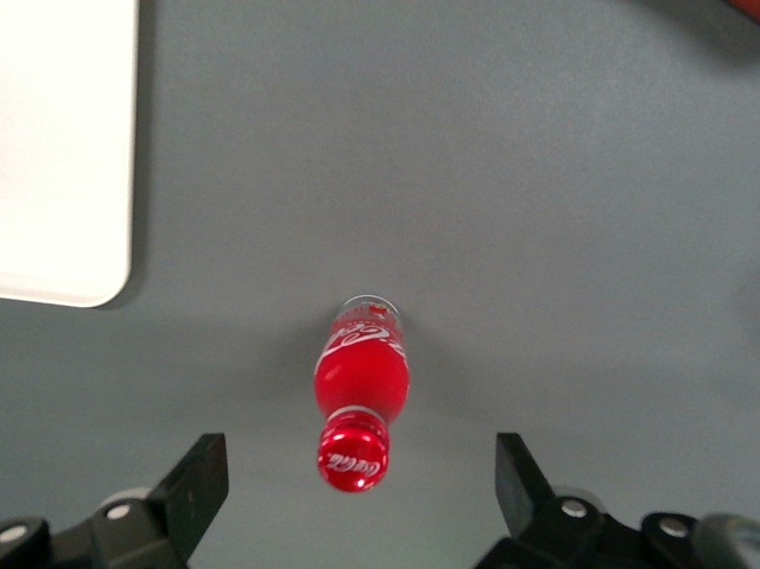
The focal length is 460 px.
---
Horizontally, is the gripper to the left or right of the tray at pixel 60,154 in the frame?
right
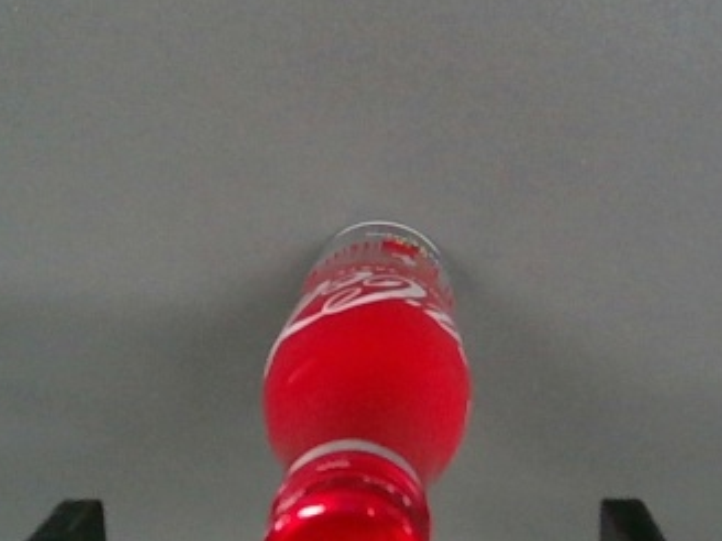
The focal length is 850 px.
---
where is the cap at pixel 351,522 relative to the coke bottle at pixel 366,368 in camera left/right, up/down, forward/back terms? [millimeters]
1 to the left / 18 down / 47 back
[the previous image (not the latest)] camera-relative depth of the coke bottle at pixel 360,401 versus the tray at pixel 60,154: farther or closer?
closer
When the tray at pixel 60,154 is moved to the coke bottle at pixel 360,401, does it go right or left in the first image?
right
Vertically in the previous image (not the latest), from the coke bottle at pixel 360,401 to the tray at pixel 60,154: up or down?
up
